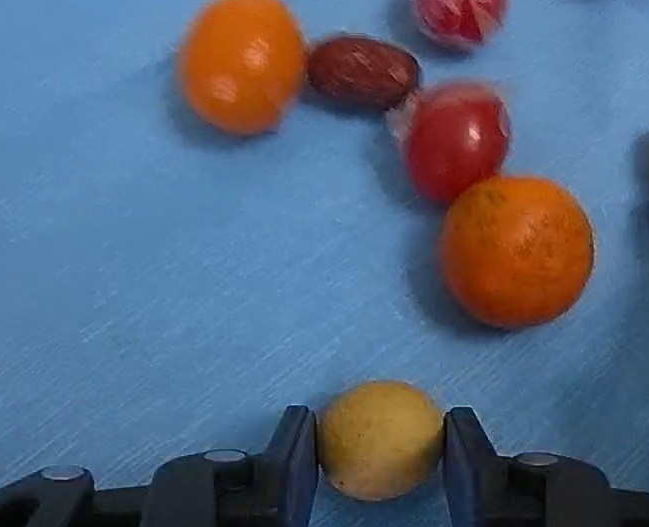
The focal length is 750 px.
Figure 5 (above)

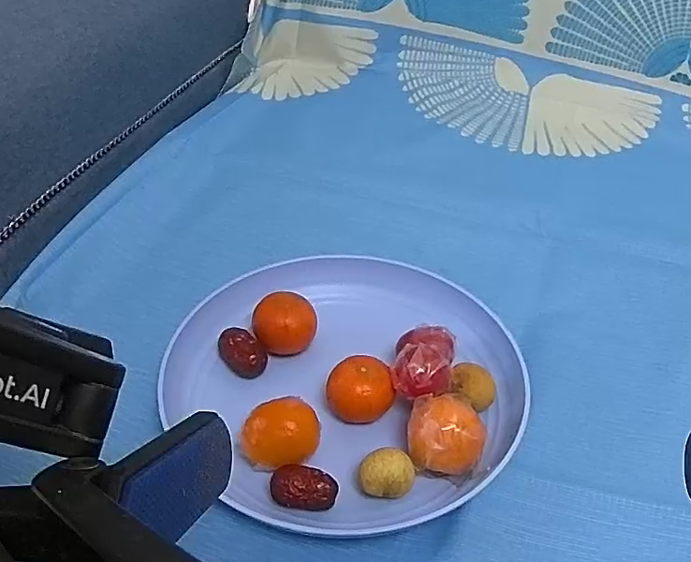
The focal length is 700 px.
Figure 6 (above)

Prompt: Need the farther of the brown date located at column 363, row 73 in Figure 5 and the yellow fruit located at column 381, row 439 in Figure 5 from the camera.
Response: brown date

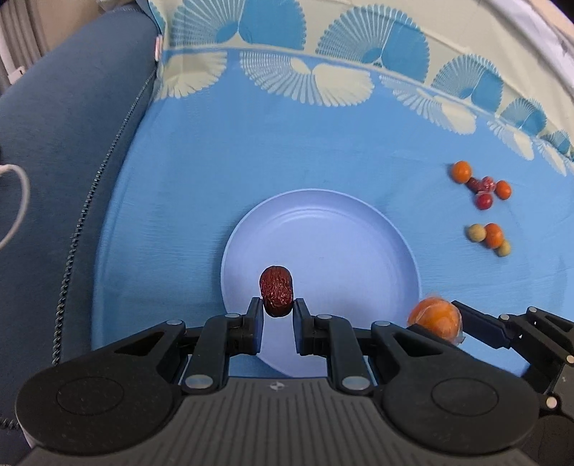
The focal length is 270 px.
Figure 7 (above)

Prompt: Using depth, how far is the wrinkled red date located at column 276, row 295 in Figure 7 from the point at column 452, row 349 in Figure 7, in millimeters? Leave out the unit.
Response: 101

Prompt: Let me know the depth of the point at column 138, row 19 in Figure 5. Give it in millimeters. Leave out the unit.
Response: 226

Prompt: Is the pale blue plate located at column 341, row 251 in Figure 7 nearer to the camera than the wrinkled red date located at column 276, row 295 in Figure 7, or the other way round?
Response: wrinkled red date

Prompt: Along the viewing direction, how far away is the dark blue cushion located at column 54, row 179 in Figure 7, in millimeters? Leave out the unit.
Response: 174

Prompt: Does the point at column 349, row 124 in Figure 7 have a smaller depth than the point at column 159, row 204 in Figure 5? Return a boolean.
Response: False

